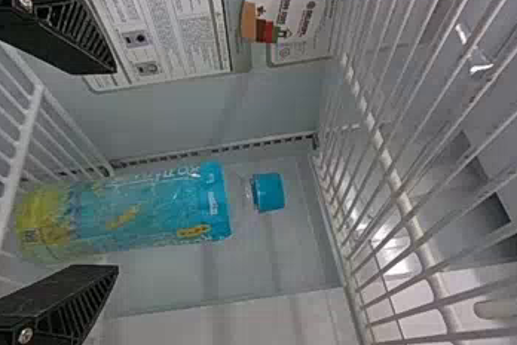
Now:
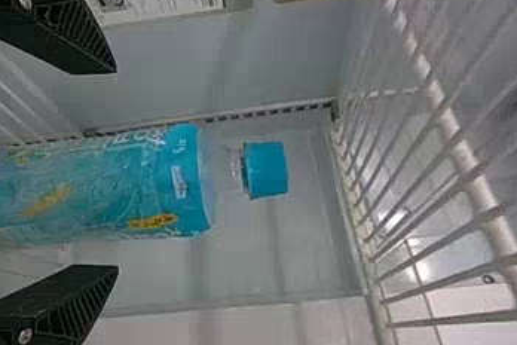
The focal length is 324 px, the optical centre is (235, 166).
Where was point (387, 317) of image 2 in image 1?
[360, 302]
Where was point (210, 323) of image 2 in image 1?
[223, 314]
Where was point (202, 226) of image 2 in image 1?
[226, 233]
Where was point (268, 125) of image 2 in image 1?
[262, 153]
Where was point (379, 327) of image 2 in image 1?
[355, 310]
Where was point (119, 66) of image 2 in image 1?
[147, 111]
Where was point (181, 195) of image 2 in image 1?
[214, 212]
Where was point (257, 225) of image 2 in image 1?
[257, 235]
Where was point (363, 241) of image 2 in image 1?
[341, 244]
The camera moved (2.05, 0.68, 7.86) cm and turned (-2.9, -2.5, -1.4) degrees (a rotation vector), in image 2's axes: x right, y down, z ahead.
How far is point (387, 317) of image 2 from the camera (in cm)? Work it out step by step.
Same point in image 1: (360, 302)
Lens distortion: small
With the camera's turn undone = (360, 302) rotated by (2.9, 2.5, 1.4) degrees = (371, 288)
Parallax in y = 288 - 317 = -29 px
Pixels from centre = 288 - 166 = 122 px
Depth = (focal length * move down - pixels from centre * move ahead) / parallax = (324 * 0.68 - 122 * 7.86) / (-29) = (220.32 - 958.92) / (-29) = -738.6 / (-29) = 25.5 cm
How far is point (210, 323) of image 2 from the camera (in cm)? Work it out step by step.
Same point in image 1: (223, 314)
Lens distortion: small
With the camera's turn undone = (223, 314) rotated by (2.9, 2.5, 1.4) degrees = (234, 294)
Parallax in y = 294 - 323 = -29 px
Pixels from centre = 294 - 166 = 128 px
Depth = (focal length * move down - pixels from centre * move ahead) / parallax = (324 * 0.68 - 128 * 7.86) / (-29) = (220.32 - 1006.08) / (-29) = -785.76 / (-29) = 27.1 cm
